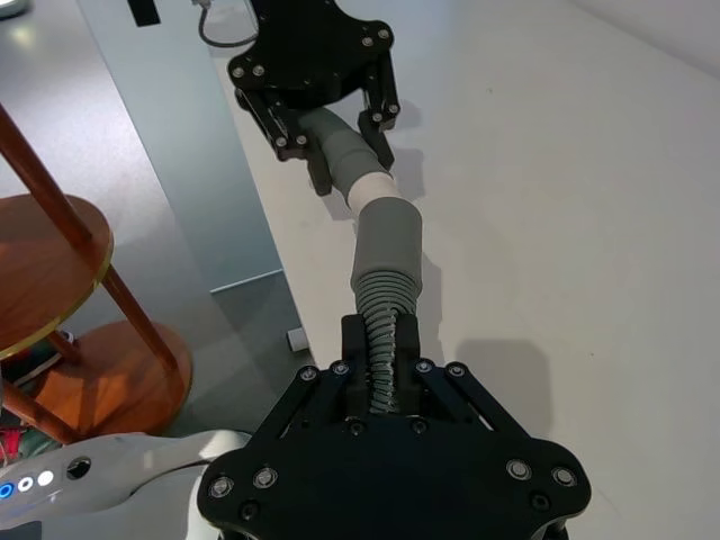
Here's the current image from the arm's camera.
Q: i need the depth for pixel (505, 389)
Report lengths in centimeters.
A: That's 25.9 centimetres.
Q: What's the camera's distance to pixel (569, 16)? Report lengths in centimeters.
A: 52.0 centimetres.
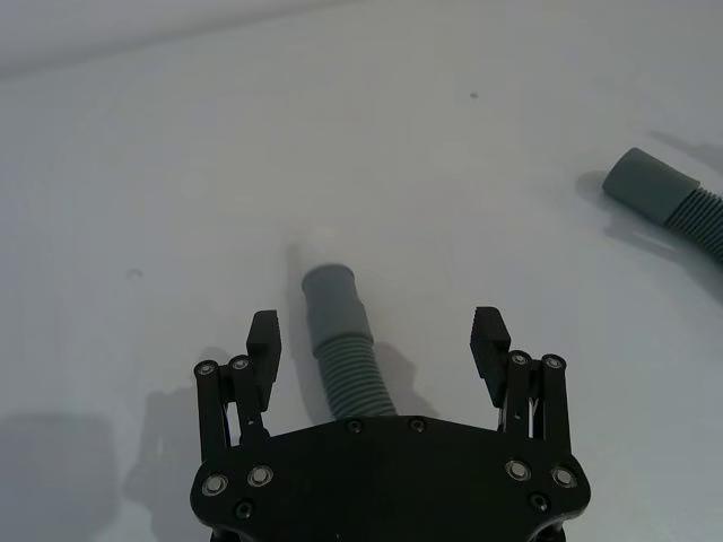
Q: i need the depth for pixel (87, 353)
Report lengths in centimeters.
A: That's 17.8 centimetres.
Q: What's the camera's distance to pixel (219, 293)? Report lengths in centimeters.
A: 19.9 centimetres.
